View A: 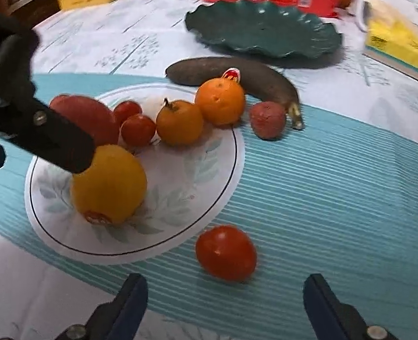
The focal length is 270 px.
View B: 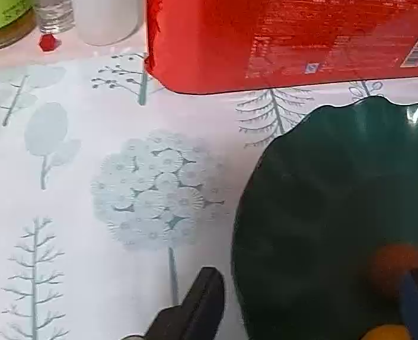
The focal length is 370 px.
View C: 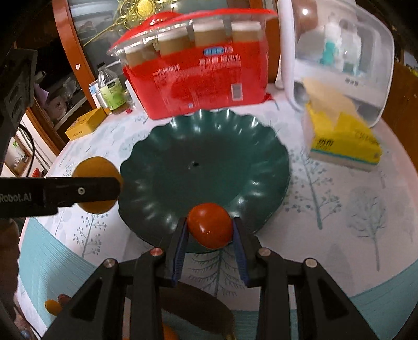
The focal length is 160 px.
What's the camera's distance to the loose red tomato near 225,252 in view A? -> 5.7 inches.
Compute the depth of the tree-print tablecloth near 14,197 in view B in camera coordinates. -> 8.6 inches.
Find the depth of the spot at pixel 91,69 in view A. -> 13.2 inches.
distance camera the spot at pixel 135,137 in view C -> 12.6 inches.
